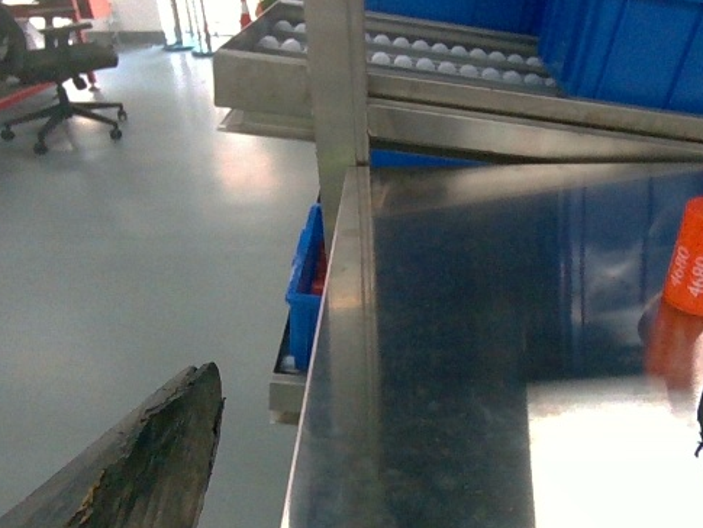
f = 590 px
> Give an estimate of the distance between the spot at pixel (319,438) and the spot at pixel (437,483).
A. 7.6 cm B. 31.3 cm C. 15.4 cm
A. 7.6 cm
> I'd like the distance from the camera to the spot at pixel (431,97).
A. 137.3 cm B. 39.1 cm C. 73.3 cm D. 20.9 cm
C. 73.3 cm
> Next: the spot at pixel (68,502) or the spot at pixel (657,147), which is closer to the camera?
A. the spot at pixel (657,147) B. the spot at pixel (68,502)
B. the spot at pixel (68,502)
> Which of the spot at pixel (319,438) and the spot at pixel (316,15) is at the front, depth-wise?
A. the spot at pixel (319,438) B. the spot at pixel (316,15)
A. the spot at pixel (319,438)
> what depth is the spot at pixel (292,505) at
A. 8.0 cm B. 15.9 cm C. 4.1 cm D. 31.4 cm
D. 31.4 cm
> How much distance separates the camera from the spot at pixel (437,483)?
A. 31.9 cm B. 22.0 cm C. 46.2 cm
A. 31.9 cm
